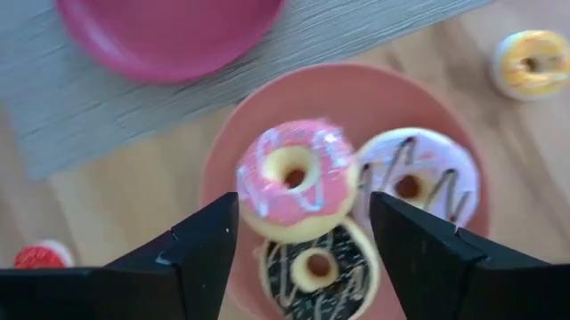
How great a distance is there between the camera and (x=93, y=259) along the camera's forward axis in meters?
0.25

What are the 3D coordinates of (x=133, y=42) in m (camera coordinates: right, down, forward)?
(-0.128, -0.100, 0.242)

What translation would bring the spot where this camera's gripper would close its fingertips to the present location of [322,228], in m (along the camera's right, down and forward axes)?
(0.012, 0.022, 0.063)

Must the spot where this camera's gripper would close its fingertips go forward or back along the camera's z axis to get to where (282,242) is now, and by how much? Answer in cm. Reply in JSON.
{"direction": "forward", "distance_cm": 7.0}

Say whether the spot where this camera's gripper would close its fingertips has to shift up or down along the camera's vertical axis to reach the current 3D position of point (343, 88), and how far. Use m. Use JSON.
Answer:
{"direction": "up", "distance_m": 0.070}

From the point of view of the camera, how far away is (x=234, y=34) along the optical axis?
0.23m

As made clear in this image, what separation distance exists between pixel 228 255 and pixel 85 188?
0.23 metres

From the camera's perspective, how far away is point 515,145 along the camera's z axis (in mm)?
216

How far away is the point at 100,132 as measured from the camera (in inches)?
9.83

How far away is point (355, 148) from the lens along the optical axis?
0.22m

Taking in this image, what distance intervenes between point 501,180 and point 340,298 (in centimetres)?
15.0

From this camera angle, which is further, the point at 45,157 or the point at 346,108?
the point at 45,157

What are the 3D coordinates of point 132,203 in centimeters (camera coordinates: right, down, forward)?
(-13.0, 3.7, 24.6)

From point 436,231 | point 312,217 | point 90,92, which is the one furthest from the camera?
point 90,92

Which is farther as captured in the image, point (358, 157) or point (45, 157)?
point (45, 157)

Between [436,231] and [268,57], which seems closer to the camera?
[436,231]

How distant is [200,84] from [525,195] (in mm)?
268

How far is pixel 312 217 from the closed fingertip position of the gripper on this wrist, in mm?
63

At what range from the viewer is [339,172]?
0.18 metres

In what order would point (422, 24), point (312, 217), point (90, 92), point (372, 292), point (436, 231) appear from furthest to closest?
1. point (90, 92)
2. point (422, 24)
3. point (372, 292)
4. point (312, 217)
5. point (436, 231)

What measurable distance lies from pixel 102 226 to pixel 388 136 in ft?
0.80

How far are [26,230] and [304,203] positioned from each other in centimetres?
25.6

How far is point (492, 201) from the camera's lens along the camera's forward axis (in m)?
0.22

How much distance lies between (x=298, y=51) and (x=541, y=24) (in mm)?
182

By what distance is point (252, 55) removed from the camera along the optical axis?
23.7 cm

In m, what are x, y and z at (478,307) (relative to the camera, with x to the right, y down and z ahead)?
(0.039, 0.030, 0.058)

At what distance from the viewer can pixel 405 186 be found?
194mm
